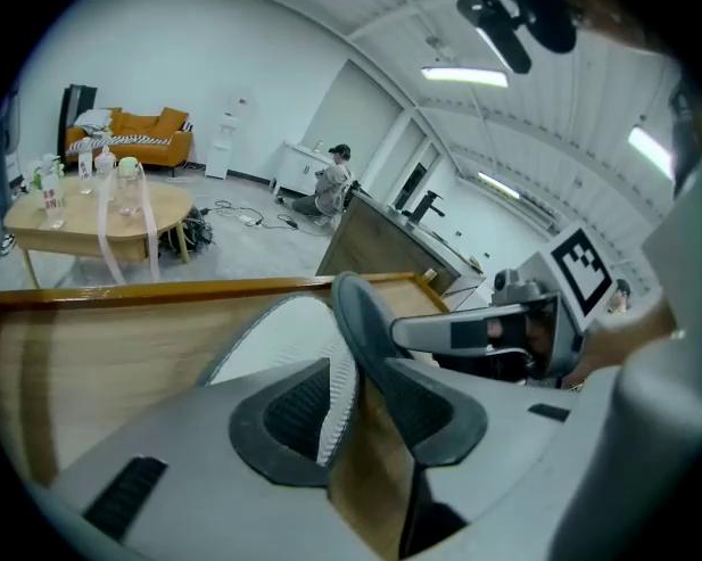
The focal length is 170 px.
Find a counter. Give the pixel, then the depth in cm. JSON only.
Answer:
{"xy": [385, 234], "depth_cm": 50.8}

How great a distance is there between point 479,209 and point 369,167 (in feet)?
10.866

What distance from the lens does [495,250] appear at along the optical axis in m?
3.742

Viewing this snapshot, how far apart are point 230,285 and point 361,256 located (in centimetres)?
48.0

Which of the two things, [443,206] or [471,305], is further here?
[443,206]

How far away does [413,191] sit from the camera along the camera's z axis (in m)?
4.223

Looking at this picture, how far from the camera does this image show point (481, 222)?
391.3 centimetres

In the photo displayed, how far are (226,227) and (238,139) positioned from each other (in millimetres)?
1693

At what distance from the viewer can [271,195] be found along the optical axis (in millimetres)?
2162

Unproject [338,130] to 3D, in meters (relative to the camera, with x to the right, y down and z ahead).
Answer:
(-0.224, -2.530, 2.345)

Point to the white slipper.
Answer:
(271, 336)

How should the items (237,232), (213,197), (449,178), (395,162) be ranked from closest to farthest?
(237,232) → (213,197) → (395,162) → (449,178)

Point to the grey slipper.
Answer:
[357,313]

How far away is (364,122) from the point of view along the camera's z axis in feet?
7.902

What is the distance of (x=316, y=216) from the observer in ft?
7.040

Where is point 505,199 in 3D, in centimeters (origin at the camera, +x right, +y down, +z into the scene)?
(395.2, -206.9, 324.4)

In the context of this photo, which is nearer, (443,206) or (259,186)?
(259,186)

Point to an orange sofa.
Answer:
(140, 137)

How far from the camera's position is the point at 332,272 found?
0.708 metres

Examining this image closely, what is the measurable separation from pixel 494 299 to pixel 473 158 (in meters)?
4.780

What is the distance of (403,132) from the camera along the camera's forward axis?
2835 millimetres
